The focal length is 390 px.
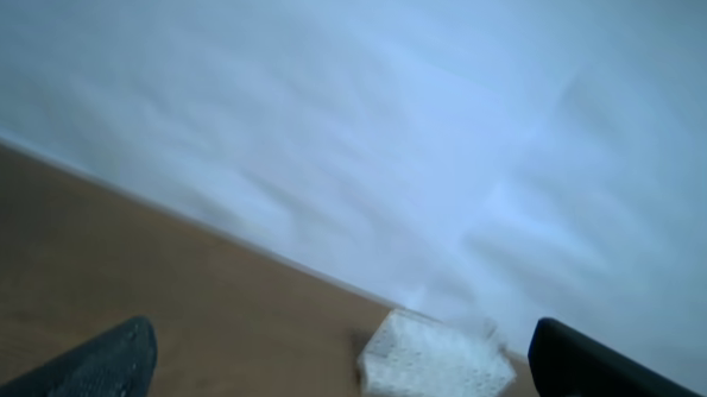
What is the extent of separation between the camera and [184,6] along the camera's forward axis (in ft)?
1.658

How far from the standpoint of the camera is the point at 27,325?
0.341 m

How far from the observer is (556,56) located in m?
0.553

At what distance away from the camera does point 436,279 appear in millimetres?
671

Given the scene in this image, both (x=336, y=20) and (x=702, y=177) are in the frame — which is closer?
(x=336, y=20)

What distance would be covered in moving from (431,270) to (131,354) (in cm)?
61.1

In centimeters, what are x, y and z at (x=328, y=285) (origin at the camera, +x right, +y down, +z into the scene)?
(-4.2, 14.6, 64.5)

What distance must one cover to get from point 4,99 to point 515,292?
0.858m

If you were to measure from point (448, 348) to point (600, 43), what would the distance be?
47.1 centimetres

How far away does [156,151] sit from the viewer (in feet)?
1.865

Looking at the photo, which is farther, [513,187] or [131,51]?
[513,187]

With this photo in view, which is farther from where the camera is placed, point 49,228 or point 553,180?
point 553,180

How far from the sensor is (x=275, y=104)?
0.555 metres

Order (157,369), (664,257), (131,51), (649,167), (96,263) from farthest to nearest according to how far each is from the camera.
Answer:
1. (664,257)
2. (649,167)
3. (131,51)
4. (96,263)
5. (157,369)

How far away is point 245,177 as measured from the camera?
1.939 feet

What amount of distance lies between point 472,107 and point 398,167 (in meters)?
0.138

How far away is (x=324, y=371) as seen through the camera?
0.475 meters

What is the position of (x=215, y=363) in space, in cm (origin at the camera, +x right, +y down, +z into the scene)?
(-14.9, 17.7, 40.7)

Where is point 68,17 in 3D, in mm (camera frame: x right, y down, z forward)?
(-382, -243, 499)

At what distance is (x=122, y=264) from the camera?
46.1 centimetres

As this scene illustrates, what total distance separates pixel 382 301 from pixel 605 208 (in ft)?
1.304

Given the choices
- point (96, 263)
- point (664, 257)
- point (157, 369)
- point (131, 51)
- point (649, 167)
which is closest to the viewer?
point (157, 369)

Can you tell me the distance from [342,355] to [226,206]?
0.946 ft
